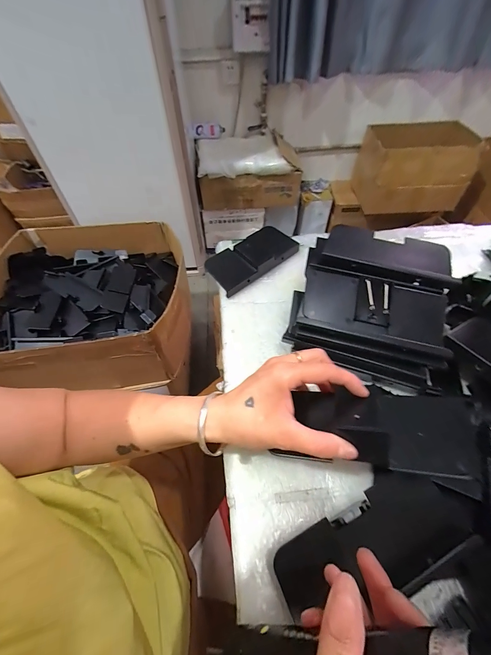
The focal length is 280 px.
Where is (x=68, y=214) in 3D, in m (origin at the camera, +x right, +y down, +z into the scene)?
(-0.857, -0.544, 1.360)

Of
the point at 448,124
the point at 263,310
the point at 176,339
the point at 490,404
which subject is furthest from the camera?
the point at 448,124

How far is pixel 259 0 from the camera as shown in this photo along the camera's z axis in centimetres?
100.9

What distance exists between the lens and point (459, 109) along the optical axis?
1438 mm

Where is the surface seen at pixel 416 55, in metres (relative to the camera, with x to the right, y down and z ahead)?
(0.738, -1.176, 1.215)

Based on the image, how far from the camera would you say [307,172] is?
1629mm

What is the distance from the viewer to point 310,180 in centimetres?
164.8

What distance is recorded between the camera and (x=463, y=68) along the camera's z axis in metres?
1.249

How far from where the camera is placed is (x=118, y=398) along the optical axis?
11.74 inches

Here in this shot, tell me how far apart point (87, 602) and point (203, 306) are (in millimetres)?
1250

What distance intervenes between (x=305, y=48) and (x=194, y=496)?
1617 mm

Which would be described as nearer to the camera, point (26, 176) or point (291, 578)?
point (291, 578)

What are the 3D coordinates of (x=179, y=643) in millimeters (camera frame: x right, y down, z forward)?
(-65, 312, 278)

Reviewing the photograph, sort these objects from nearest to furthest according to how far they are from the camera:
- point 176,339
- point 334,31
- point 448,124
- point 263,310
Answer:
point 263,310 → point 176,339 → point 334,31 → point 448,124

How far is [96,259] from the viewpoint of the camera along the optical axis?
103.8 centimetres

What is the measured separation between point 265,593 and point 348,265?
0.354 meters

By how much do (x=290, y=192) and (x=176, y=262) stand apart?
27.01 inches

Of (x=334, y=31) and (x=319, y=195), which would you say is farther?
(x=319, y=195)

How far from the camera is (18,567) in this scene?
0.149 metres

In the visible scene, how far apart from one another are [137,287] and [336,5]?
1.312 metres

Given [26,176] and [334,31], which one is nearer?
[334,31]

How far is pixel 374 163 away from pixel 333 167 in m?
0.345

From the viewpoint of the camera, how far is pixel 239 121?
149.7 centimetres
